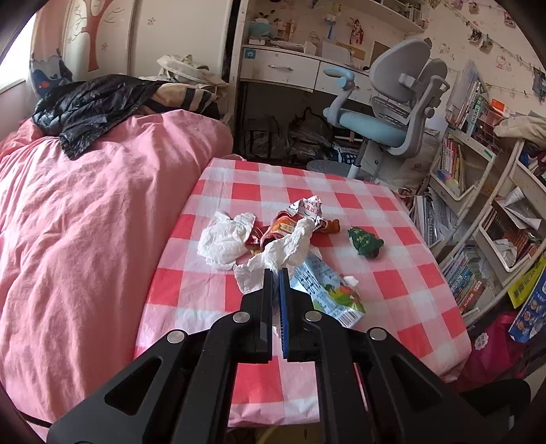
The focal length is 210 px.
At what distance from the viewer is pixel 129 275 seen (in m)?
0.21

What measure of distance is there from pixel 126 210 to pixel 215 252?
146 mm

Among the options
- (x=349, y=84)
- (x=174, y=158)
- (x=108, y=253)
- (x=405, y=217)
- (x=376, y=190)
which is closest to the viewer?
(x=108, y=253)

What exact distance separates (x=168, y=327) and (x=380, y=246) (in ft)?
1.09

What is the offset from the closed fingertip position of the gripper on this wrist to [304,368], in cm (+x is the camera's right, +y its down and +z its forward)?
(3.5, 12.0, 5.2)

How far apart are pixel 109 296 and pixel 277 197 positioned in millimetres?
331

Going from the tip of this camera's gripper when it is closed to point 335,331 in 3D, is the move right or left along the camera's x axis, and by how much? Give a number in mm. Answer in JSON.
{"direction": "right", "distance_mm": 24}

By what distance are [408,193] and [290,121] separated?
1.04 meters

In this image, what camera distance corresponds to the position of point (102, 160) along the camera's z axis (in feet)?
1.05

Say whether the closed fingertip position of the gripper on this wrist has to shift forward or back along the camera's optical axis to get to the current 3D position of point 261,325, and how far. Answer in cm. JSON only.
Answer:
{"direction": "back", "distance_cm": 5.4}

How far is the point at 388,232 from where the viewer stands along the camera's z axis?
384 millimetres

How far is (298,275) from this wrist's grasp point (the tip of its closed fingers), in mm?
108

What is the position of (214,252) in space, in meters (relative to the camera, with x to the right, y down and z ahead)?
(-0.076, 0.041, 0.274)

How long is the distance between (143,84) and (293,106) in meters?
1.23

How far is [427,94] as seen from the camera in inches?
19.02

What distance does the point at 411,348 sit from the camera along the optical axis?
19.8cm

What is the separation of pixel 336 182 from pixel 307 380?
436 mm

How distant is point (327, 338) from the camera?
6.5 centimetres

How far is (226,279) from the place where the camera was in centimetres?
25.5

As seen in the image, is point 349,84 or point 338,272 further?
point 349,84

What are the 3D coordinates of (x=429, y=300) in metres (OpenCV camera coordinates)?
(0.263, 0.131, 0.261)

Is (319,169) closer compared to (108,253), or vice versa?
(108,253)

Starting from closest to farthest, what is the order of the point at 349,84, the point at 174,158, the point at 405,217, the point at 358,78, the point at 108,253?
the point at 108,253 → the point at 174,158 → the point at 405,217 → the point at 349,84 → the point at 358,78

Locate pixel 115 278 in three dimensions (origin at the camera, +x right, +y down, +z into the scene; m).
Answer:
(-0.182, 0.066, 0.190)

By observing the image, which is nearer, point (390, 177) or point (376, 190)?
point (376, 190)

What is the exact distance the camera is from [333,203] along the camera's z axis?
42.9 cm

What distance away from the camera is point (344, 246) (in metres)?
0.34
